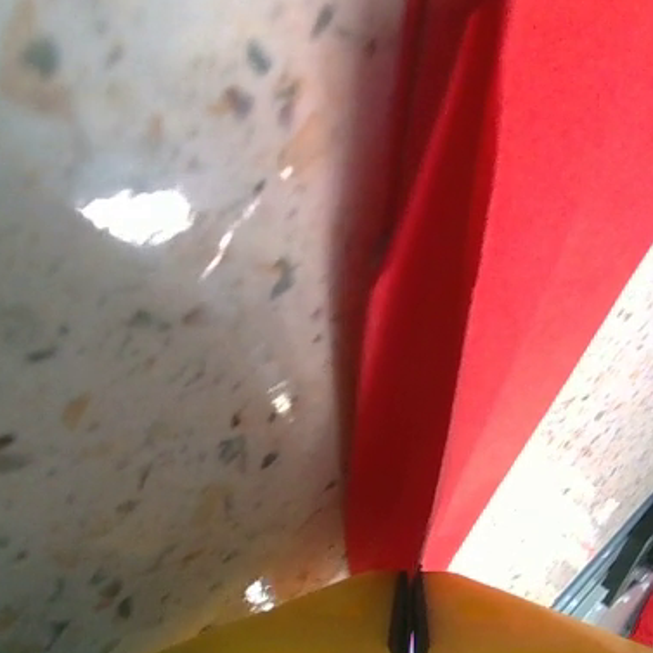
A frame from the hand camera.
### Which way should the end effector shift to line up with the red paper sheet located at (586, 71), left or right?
right

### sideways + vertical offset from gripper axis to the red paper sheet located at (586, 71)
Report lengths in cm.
right: 1.9 cm, up: 6.7 cm

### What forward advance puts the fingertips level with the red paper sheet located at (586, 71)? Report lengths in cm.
about 1.3 cm

